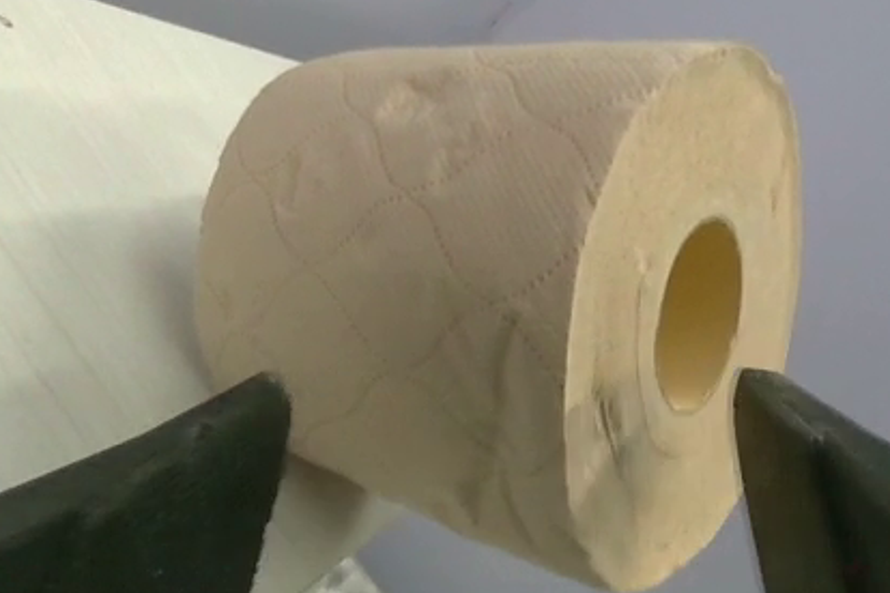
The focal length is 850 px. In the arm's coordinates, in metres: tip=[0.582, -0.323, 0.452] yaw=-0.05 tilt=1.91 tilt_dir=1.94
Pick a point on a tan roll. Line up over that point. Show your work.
Tan roll: pixel (508, 263)
Where the gripper would land: (511, 388)
Offset right in the image ~ -0.019 m
Offset up in the image ~ -0.005 m (measured parallel to the ground, though from here the point appears above the landing spot)
Image right, in the arm's axes = (cos(yaw), sin(yaw)) = (cos(-0.05), sin(-0.05)) = (0.999, -0.050)
Image up, in the arm's axes = (-sin(yaw), cos(yaw)) = (0.050, 0.999)
Move = offset right * image right + offset up * image up = -0.019 * (0.999, -0.050) + (-0.005) * (0.050, 0.999) = (-0.019, -0.004) m
Goal = tip + move = (0.582, -0.323) + (-0.019, -0.004) = (0.563, -0.327) m
Distance to move = sqrt((-0.019)**2 + (-0.004)**2) = 0.019 m
Lined up to begin with (within 0.02 m)? 0.019 < 0.02, so yes
